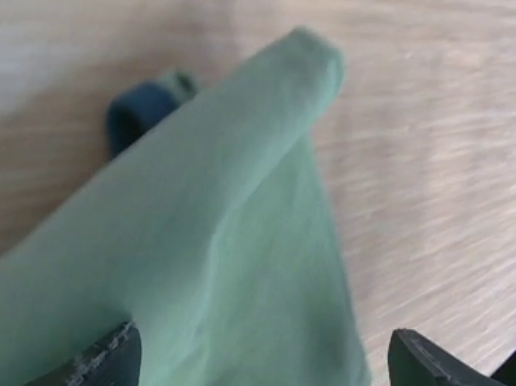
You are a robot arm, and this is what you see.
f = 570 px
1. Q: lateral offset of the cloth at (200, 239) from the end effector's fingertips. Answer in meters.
0.020 meters to the left.
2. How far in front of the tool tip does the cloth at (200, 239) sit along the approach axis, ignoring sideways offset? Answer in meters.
0.030 meters forward.
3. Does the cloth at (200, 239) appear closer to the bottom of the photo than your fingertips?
No.
